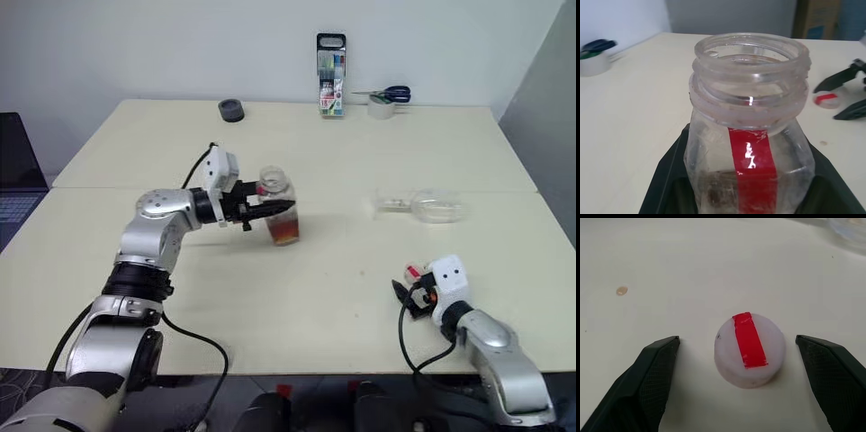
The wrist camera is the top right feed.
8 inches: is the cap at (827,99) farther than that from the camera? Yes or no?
Yes.
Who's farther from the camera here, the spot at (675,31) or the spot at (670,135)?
The spot at (675,31).
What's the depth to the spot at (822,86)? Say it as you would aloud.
Thirteen inches.
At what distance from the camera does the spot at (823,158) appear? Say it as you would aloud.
Three inches.
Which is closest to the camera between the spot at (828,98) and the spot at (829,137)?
The spot at (829,137).
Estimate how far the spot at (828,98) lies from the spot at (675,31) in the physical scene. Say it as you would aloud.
Thirty inches.
